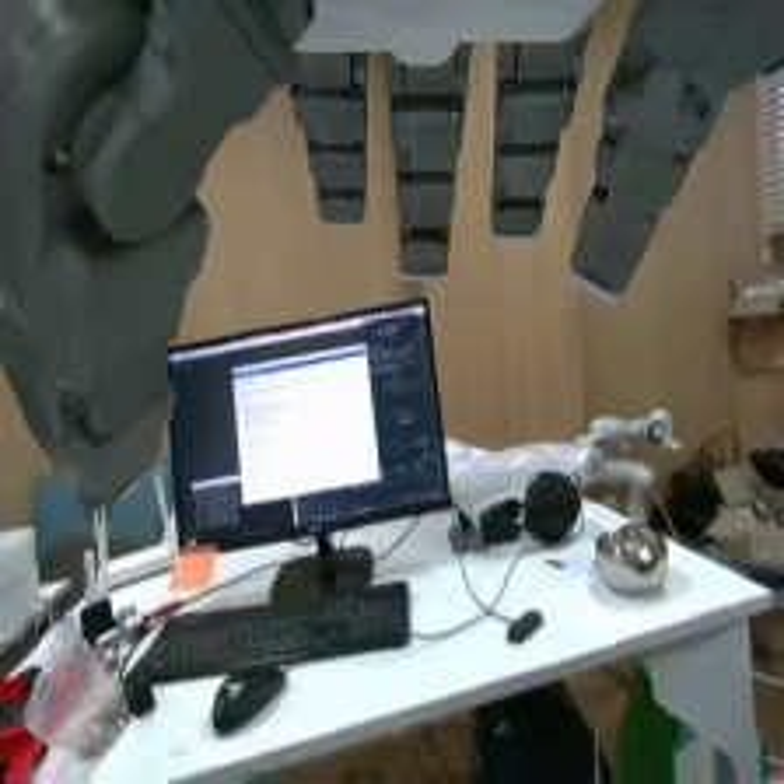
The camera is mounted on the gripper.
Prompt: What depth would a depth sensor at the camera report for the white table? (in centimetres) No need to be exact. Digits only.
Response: 72

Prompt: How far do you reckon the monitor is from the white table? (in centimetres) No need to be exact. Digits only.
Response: 54

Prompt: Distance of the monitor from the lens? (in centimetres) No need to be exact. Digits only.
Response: 96

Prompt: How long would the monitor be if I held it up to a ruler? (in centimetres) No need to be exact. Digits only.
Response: 54

